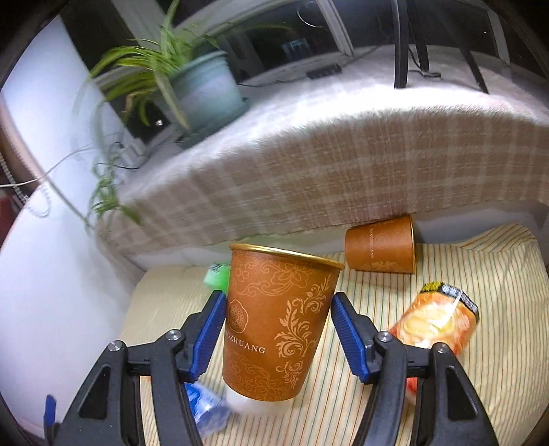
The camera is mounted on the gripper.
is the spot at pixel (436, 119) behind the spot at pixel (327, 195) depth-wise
Nope

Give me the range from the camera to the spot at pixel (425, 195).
About 7.4 inches

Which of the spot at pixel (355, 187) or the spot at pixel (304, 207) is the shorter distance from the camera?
The spot at pixel (355, 187)

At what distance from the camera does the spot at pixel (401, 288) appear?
About 8.8 inches

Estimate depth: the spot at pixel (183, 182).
About 9.3 inches

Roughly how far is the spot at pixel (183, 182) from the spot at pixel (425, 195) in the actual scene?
About 11.2 inches

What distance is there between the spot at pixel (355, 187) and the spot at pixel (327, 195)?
About 1.2 inches

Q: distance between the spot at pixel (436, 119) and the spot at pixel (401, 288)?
About 7.7 inches

